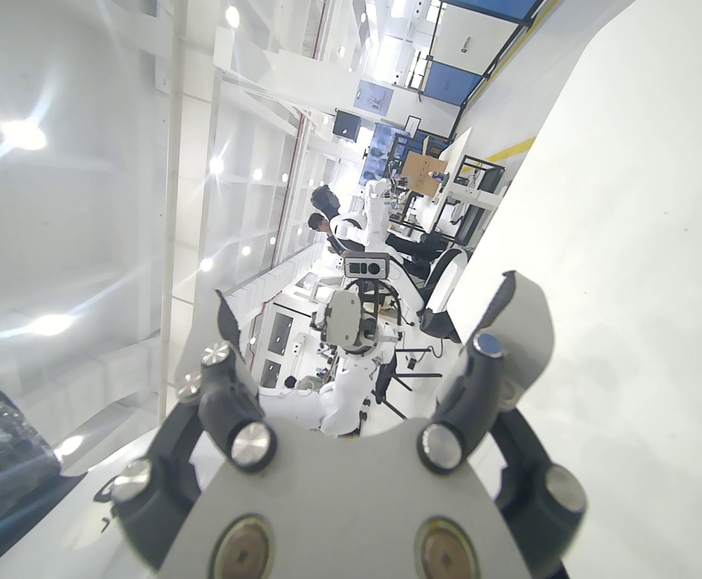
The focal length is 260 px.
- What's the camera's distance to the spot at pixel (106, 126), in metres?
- About 2.201 m.
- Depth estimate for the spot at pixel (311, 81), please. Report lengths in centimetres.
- Maybe 371.0 cm.
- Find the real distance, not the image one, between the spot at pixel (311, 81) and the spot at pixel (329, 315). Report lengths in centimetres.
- About 461.0 cm apart.
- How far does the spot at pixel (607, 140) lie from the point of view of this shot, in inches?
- 12.5 in, roughly.
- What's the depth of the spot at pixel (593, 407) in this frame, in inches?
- The spot at pixel (593, 407) sits about 8.9 in away.
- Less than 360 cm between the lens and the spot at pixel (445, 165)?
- Yes
